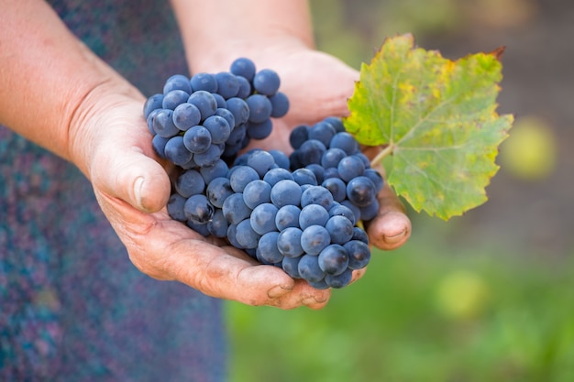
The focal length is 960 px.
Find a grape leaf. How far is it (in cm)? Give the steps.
Location: (432, 123)
Opposite edges: (390, 38), (472, 207)
Span in pixels = √((472 - 390)² + (207 - 38)²) = 188 px
Actual span ≈ 10.8 cm
Distance from the camera = focal length × actual span / span in pixels = 960 × 10.8 / 188 = 55.1 cm
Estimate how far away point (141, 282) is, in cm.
66.6
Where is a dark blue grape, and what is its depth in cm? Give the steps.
Location: (269, 249)
Opposite edges: (268, 232), (270, 263)
Span in pixels = √((270 - 268)² + (263 - 232)²) = 31 px
Actual span ≈ 1.6 cm
Distance from the camera = focal length × actual span / span in pixels = 960 × 1.6 / 31 = 49.5 cm
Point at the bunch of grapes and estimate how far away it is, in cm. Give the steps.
Location: (270, 181)
Opposite edges: (153, 95), (369, 256)
Span in pixels = √((369 - 153)² + (256 - 95)²) = 269 px
Actual span ≈ 14.3 cm
Distance from the camera = focal length × actual span / span in pixels = 960 × 14.3 / 269 = 51.0 cm
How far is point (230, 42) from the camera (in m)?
0.642
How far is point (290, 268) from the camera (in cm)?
48.2
